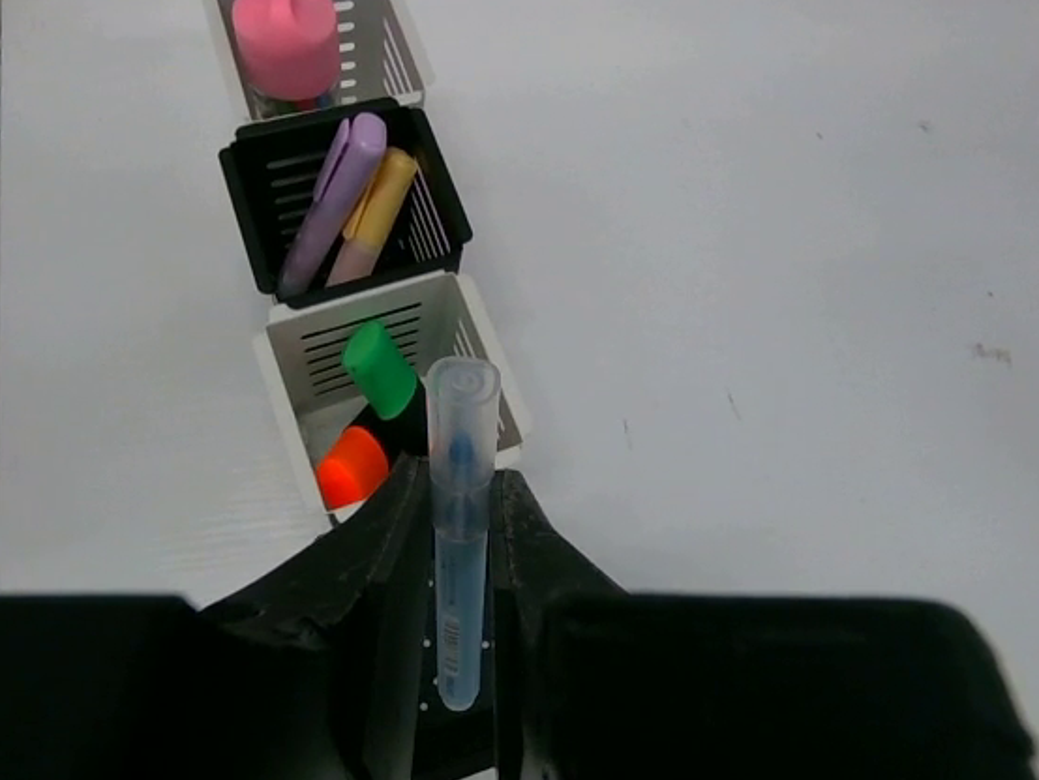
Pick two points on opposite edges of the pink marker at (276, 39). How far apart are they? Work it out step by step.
Physical size ≈ 4.2 cm
Endpoints: (235, 46), (338, 31)
Size in pixels = sqrt((338 - 235)^2 + (46 - 31)^2) = 104 px
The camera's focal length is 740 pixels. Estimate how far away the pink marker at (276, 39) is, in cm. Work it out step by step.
Distance = focal length * physical size / size in pixels = 740 * 4.2 / 104 = 29.9 cm
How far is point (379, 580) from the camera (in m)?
0.09
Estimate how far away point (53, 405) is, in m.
0.35
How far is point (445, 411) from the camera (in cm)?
12.4
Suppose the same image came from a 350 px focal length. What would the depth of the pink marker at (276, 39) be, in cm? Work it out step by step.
Distance = focal length * physical size / size in pixels = 350 * 4.2 / 104 = 14.1 cm
